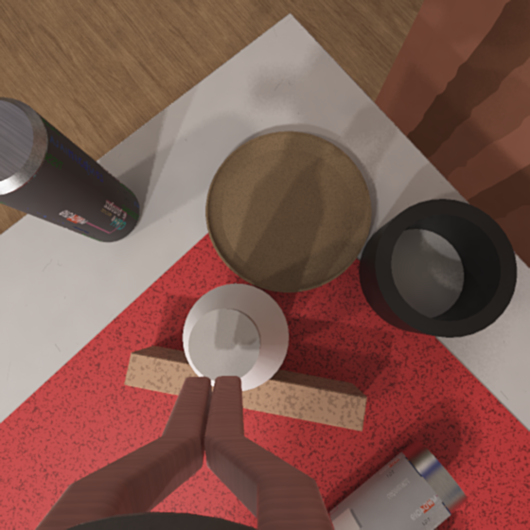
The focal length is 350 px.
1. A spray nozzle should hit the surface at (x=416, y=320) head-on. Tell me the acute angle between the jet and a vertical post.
around 0°
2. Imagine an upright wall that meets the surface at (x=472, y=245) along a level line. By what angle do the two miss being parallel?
around 0°
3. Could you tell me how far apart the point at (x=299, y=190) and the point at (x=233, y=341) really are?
around 18.9 centimetres
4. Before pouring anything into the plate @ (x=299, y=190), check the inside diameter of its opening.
around 13.5 centimetres
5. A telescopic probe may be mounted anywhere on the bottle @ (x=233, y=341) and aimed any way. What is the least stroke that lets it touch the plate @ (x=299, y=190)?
around 0.5 centimetres
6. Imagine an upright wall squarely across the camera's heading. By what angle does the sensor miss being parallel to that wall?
around 83°
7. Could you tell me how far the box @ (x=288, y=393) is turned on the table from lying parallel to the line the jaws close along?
around 11°
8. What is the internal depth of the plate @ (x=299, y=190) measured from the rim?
around 0.7 centimetres
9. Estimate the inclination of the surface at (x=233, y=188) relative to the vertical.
around 90°
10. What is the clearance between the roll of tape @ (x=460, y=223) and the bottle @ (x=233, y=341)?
around 7.0 centimetres
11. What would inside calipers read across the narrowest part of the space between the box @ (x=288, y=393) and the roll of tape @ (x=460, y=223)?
around 5.7 centimetres
